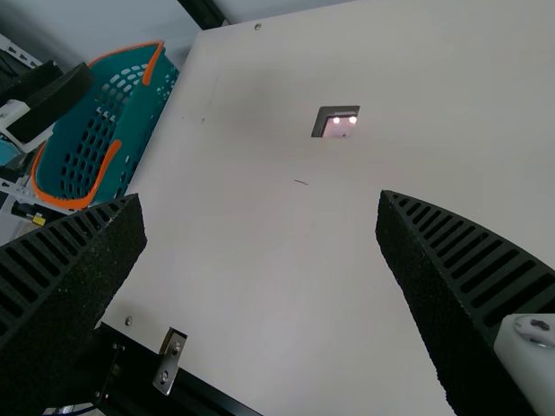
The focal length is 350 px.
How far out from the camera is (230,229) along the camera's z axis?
1.688 feet

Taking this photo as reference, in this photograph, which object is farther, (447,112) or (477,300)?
(447,112)

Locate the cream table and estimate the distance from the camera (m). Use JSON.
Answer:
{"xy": [255, 252], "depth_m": 0.479}

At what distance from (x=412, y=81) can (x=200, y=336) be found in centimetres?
43.9

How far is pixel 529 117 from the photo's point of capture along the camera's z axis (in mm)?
365

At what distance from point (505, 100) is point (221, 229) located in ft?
1.29

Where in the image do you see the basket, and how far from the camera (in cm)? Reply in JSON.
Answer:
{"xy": [146, 113], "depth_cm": 69.6}

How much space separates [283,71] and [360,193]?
271mm

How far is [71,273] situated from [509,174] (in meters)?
0.40

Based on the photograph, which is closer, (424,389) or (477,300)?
(477,300)

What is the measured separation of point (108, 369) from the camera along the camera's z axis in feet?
1.76

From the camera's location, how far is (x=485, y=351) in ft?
0.21

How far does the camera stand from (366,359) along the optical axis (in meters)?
0.36

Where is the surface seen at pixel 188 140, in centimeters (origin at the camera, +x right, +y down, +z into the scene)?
(-16.1, -12.3, 64.1)

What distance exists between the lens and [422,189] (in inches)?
15.54

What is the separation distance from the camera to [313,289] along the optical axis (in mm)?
418

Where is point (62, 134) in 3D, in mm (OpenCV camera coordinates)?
(-494, -168, 807)

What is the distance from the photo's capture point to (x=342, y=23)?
1.819 ft

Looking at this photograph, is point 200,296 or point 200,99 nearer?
point 200,296
